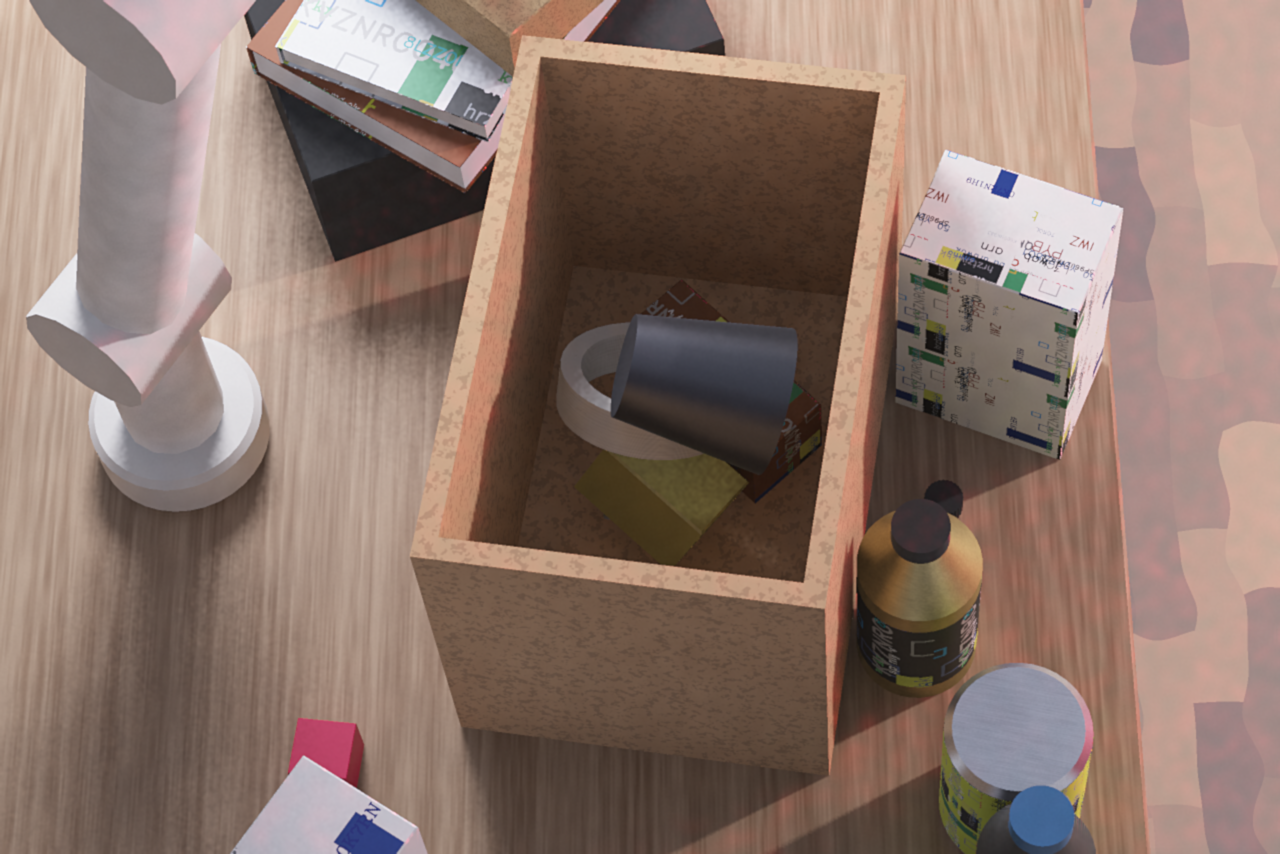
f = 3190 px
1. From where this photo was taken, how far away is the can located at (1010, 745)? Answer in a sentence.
From where the picture was taken, the can located at (1010, 745) is about 1.58 meters away.
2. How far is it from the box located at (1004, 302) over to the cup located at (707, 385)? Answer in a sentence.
The vector from the box located at (1004, 302) to the cup located at (707, 385) has a length of 0.16 meters.
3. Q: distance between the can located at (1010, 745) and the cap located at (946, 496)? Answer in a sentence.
The vector from the can located at (1010, 745) to the cap located at (946, 496) has a length of 0.21 meters.
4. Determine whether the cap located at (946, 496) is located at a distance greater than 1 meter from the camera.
yes
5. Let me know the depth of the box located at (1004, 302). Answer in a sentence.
Looking through the camera, the box located at (1004, 302) is about 1.64 meters away.
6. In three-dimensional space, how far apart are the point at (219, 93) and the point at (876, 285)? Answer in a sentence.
The straight-line distance between the point at (219, 93) and the point at (876, 285) is 0.51 meters.
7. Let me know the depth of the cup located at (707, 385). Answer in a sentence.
The camera is separated from the cup located at (707, 385) by 1.60 meters.
